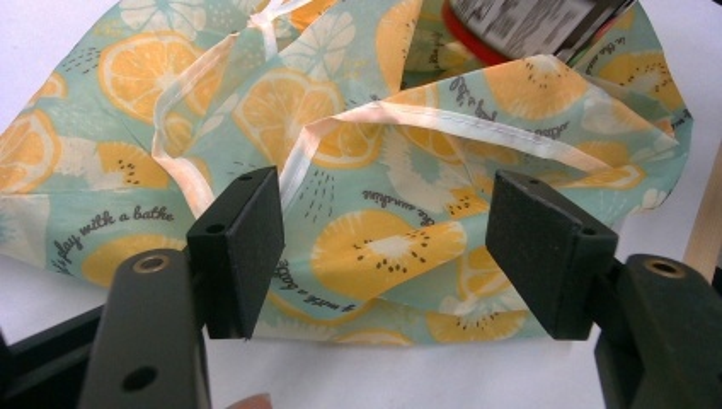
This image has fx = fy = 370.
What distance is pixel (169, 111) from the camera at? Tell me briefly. From where the picture was taken, pixel (169, 111) is about 0.150 metres away.
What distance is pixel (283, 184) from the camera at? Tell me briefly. From where the picture was taken, pixel (283, 184) is about 0.118 metres away.
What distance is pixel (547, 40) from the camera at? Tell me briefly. From where the picture was taken, pixel (547, 40) is about 0.147 metres away.
